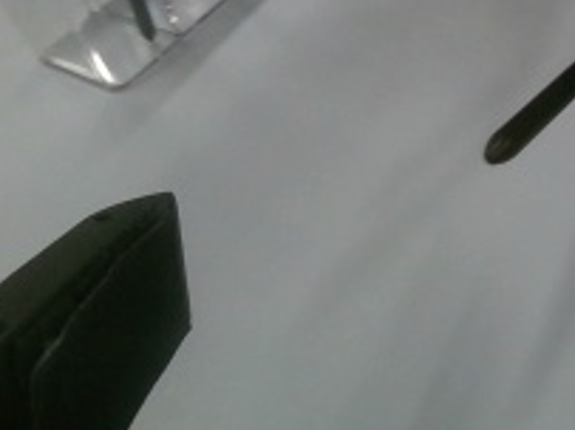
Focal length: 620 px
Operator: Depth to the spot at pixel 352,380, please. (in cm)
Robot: 19.5 cm
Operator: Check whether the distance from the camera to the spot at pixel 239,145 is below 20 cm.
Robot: no
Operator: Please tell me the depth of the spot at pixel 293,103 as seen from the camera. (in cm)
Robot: 27.1 cm
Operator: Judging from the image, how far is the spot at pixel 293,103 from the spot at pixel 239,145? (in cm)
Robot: 3.1 cm
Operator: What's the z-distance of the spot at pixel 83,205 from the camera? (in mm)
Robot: 258 mm
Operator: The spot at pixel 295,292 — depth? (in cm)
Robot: 21.7 cm
